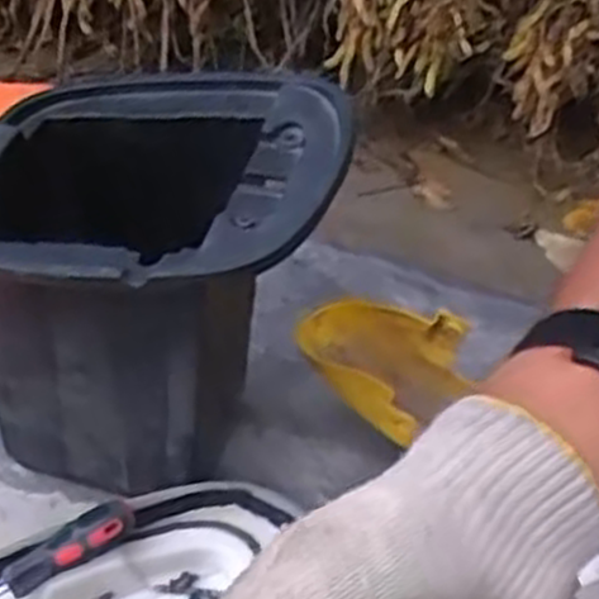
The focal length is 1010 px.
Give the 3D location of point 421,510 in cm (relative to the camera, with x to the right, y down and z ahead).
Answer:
(3.3, 5.8, 27.7)

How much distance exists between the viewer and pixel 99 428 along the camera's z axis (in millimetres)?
773

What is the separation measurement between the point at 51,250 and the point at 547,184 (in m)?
0.80

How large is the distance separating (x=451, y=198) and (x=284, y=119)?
543mm

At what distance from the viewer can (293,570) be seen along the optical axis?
259 millimetres

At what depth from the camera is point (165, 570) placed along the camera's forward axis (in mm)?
734

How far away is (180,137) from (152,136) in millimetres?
20

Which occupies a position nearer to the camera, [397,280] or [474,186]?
[397,280]

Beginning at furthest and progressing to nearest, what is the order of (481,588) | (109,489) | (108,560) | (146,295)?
(109,489)
(108,560)
(146,295)
(481,588)

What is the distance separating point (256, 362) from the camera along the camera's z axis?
3.222ft

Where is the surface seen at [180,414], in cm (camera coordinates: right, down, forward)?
(-8.8, 8.5, 73.7)

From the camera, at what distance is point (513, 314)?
1.08 metres

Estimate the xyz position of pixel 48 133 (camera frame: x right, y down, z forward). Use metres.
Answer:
(-0.186, -0.123, 0.749)

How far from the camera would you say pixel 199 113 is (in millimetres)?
749

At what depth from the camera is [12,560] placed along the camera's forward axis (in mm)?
702

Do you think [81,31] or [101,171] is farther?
[81,31]

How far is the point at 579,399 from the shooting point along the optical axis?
33.0 centimetres

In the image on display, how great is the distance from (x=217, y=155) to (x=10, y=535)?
0.37 metres

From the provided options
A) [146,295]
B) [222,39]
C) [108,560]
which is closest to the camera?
[146,295]

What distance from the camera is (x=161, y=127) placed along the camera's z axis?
2.448ft

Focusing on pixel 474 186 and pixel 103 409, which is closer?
pixel 103 409

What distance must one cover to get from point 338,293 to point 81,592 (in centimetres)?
47.9

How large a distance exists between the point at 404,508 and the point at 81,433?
1.815 ft
